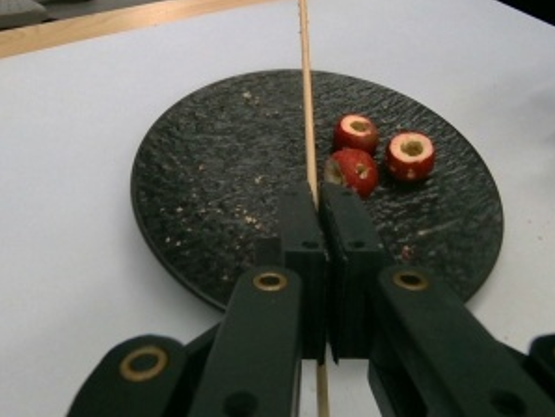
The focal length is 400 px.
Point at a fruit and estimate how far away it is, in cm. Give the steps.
Position in the image: (349, 168)
Edges: (327, 158), (377, 180)
Size in pixels = sqrt((377 - 327)**2 + (180 - 158)**2) = 55 px
Actual size ~ 2.9 cm
Distance from the camera = focal length * actual size / size in pixels = 400 * 2.9 / 55 = 21.1 cm
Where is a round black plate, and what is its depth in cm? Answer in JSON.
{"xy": [220, 153], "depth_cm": 24.8}
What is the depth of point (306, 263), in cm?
7.9
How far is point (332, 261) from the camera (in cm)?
8.4
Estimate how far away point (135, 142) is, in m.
0.270
